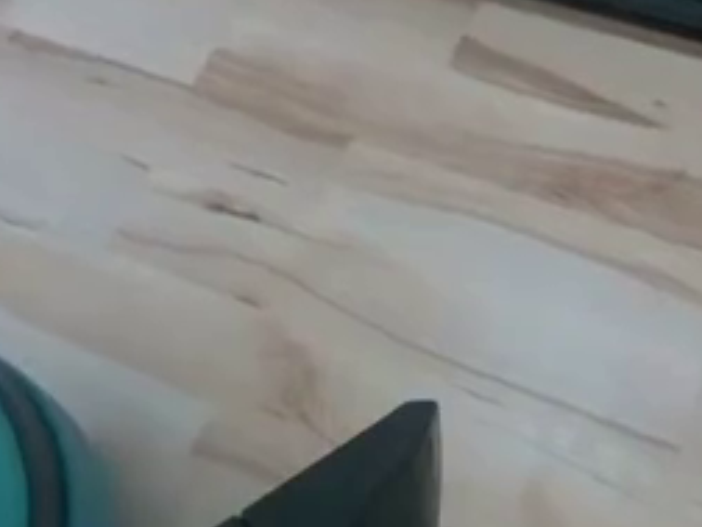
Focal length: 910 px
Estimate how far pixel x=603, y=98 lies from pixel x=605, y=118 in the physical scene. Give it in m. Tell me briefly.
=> Straight line: 0.010 metres.
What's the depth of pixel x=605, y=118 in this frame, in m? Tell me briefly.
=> 0.385 metres.
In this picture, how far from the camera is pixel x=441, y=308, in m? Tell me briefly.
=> The camera is 0.377 metres from pixel x=441, y=308.
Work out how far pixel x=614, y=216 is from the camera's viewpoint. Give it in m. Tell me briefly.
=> 0.367 metres from the camera.
